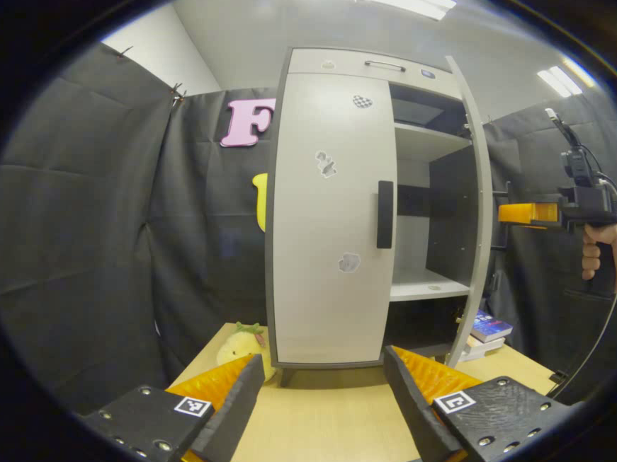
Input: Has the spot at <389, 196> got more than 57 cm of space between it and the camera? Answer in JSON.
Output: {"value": false}
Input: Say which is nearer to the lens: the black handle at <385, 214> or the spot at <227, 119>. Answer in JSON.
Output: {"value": "black handle at <385, 214>"}
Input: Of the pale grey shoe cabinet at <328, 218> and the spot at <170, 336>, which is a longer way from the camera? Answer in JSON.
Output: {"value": "spot at <170, 336>"}
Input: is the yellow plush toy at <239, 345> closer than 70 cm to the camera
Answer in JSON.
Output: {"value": true}
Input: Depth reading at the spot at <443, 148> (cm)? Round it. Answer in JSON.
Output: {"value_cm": 56}
